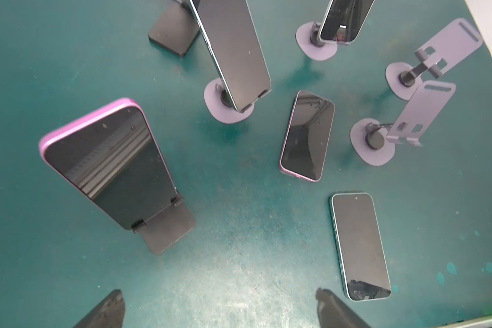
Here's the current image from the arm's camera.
From the viewpoint of someone looking out from the camera, is the pink-edged phone on their right or left? -> left
As a diptych made by cutting this image in two, which panel shows the pink-edged phone, right or left? -> left
